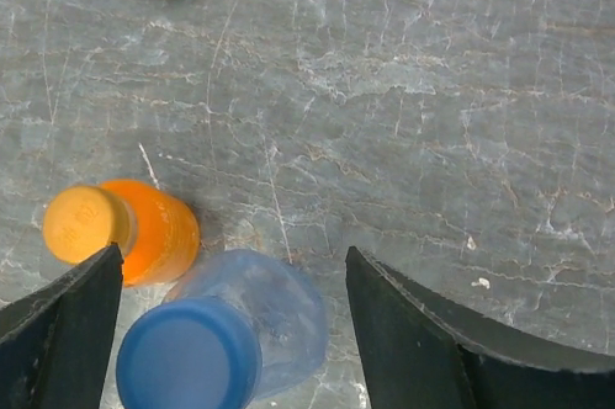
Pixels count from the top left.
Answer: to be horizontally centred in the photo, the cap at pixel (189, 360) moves right.
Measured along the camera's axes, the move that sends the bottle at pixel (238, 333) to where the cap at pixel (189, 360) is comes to 11 mm left, 6 mm down and 2 mm back.
